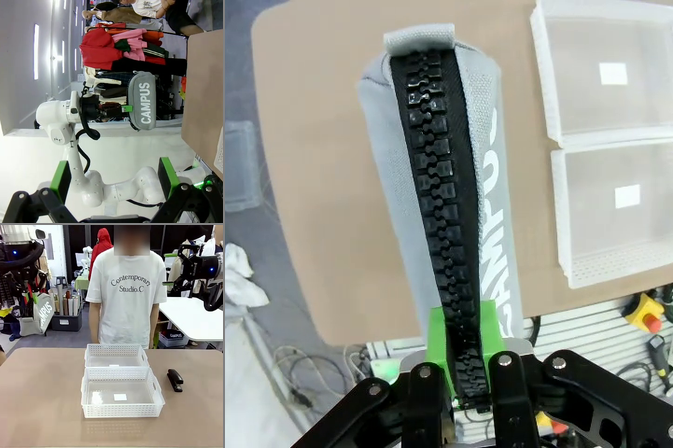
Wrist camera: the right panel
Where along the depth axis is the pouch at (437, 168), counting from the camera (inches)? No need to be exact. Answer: About 5 in.
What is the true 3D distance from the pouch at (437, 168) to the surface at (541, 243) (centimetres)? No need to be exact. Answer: They're about 46 cm apart.
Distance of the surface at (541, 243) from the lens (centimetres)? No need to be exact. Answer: The surface at (541, 243) sits about 54 cm away.
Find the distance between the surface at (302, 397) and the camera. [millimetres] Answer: Maybe 1687 mm.
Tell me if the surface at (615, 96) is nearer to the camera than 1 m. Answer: Yes
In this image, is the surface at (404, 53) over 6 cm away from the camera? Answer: Yes
